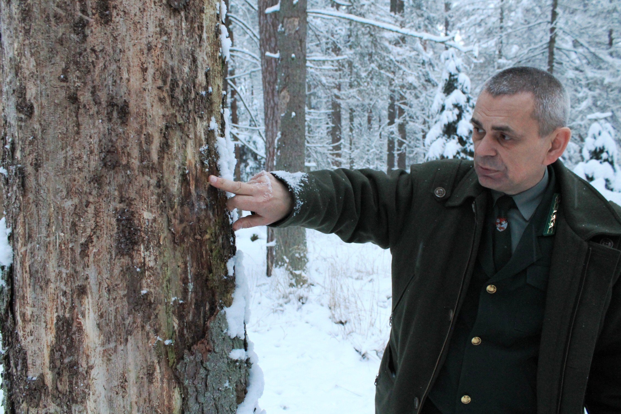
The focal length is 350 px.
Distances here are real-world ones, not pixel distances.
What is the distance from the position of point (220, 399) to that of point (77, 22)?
1238mm

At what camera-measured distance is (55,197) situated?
977 mm

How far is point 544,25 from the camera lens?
13.6m

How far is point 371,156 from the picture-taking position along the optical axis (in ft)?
59.5

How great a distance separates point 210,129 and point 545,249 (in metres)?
1.55

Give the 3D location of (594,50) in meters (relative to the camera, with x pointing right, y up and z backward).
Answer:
(10.54, 5.82, -12.94)

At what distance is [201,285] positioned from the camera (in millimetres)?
1161

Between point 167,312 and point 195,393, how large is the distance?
0.29m

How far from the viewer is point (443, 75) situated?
10.4 meters

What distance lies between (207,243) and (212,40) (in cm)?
71

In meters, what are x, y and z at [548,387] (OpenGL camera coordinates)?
(1.00, -0.76, -1.46)

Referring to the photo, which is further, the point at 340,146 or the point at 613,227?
the point at 340,146

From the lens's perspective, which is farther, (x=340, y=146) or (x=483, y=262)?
(x=340, y=146)

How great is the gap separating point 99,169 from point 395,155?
1939cm

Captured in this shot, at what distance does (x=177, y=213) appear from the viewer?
111 centimetres

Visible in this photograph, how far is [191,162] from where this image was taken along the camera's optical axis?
1.14m

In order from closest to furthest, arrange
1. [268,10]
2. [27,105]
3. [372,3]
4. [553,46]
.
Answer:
[27,105]
[268,10]
[372,3]
[553,46]

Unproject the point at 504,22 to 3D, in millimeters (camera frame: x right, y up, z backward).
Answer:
(8511, 8083, -15258)

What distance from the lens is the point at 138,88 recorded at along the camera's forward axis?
102cm

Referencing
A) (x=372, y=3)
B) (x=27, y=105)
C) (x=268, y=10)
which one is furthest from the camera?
(x=372, y=3)

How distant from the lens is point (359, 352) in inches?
148

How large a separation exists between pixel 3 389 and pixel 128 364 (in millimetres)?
398

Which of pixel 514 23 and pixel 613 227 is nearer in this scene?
pixel 613 227
